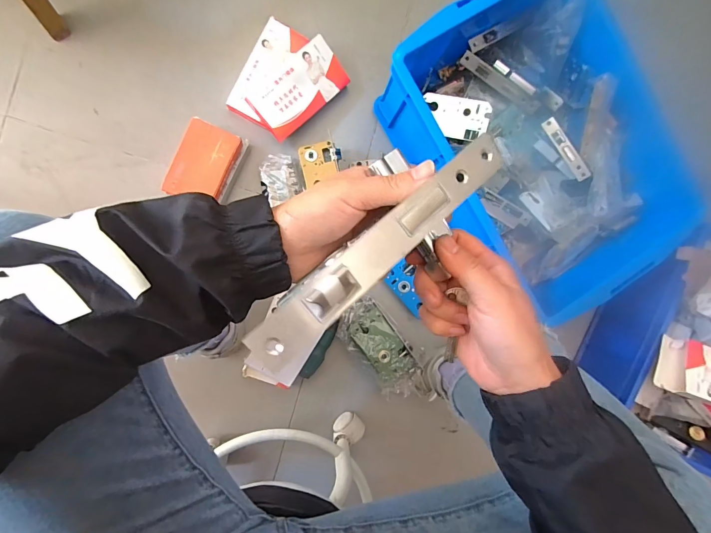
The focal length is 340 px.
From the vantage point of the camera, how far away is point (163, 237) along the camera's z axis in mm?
177

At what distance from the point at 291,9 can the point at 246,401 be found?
0.726 meters

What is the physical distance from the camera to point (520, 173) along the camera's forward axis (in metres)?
0.652

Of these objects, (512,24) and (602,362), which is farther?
(602,362)

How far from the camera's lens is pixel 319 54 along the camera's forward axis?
58.7 centimetres

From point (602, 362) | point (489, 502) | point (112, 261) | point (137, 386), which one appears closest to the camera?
point (112, 261)

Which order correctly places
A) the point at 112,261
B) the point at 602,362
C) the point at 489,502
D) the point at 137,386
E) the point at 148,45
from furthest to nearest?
1. the point at 602,362
2. the point at 148,45
3. the point at 489,502
4. the point at 137,386
5. the point at 112,261

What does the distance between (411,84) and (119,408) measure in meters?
0.515

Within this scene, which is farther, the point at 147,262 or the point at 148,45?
the point at 148,45

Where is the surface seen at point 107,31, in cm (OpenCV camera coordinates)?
(-42.5, -40.3, 58.3)

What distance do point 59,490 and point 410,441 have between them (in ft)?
1.982

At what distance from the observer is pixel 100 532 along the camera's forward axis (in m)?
0.251

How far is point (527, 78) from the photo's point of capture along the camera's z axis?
0.607 m

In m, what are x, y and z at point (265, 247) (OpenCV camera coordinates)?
(-0.052, -0.011, 0.195)

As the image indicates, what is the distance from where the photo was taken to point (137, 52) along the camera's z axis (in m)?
0.591

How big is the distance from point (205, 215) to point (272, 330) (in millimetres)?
442

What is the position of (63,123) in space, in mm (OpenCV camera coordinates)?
(-505, -247, 589)

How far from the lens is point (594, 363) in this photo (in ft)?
2.210

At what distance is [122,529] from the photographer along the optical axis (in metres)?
0.261

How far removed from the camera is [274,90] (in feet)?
1.877

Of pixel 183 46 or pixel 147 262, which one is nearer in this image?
pixel 147 262

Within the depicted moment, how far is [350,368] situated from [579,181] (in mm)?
538

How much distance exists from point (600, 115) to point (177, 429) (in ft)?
2.475
